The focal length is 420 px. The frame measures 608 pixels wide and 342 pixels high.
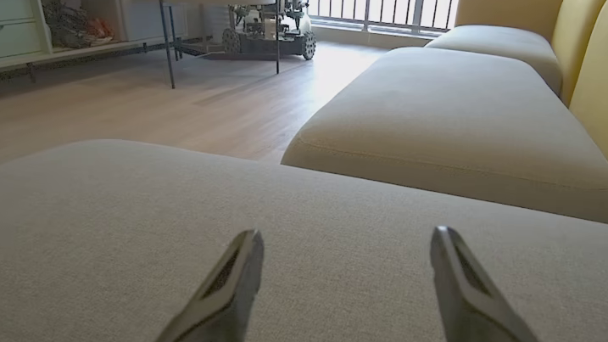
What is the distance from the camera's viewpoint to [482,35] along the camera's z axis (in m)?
2.063

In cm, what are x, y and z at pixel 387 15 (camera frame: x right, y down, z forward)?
(80.8, -148.0, 405.9)

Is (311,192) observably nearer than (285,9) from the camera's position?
Yes

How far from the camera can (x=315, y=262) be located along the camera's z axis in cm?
33.0

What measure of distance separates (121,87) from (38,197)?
2064 millimetres

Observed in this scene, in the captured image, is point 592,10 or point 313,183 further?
point 592,10

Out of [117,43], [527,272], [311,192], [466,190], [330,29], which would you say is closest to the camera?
[527,272]

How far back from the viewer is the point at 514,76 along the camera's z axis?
1201mm

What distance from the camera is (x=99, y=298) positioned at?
0.981 feet

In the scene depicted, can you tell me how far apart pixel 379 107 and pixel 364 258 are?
1.822ft

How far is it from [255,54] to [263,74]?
1.476ft

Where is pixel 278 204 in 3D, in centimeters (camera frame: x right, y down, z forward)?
(-2.5, 3.4, 42.1)

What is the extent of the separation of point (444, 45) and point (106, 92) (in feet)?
5.483

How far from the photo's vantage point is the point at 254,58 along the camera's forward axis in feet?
10.275

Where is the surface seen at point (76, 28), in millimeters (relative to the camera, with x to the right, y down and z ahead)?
(-1272, -797, 2510)

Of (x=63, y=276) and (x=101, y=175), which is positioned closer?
(x=63, y=276)

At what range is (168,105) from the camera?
2063 mm

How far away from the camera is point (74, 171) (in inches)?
19.96

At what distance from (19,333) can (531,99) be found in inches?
40.71

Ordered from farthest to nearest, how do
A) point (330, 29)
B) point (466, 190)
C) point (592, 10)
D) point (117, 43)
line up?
point (330, 29), point (117, 43), point (592, 10), point (466, 190)

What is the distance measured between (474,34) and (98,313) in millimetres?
2264

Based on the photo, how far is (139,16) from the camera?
2726 millimetres

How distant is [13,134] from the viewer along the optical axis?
169.3cm
